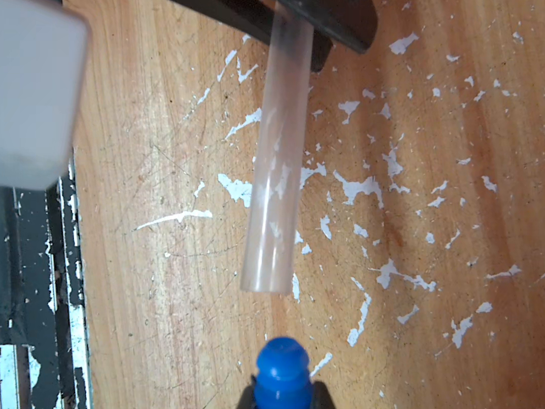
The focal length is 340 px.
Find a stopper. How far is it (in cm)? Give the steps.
Pixel: (282, 396)
Edge pixels: (253, 394), (312, 394)
Apparent span = 312 - 253 = 59 px
Actual span ~ 1.5 cm
Depth = focal length * actual span / apparent span = 340 * 1.5 / 59 = 8.6 cm
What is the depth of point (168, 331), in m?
0.219
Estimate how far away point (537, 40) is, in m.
0.223
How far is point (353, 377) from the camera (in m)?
0.212
